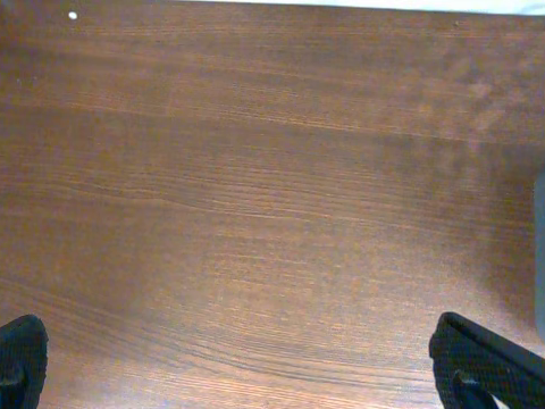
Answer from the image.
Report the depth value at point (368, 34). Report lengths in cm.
About 43.2 centimeters.

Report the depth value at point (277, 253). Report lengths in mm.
About 400 millimeters.

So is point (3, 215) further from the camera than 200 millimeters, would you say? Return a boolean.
True

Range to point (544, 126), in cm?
About 40.9 centimeters.

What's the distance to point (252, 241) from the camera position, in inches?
About 15.9 inches.

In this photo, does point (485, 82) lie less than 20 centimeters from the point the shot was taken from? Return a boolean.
False

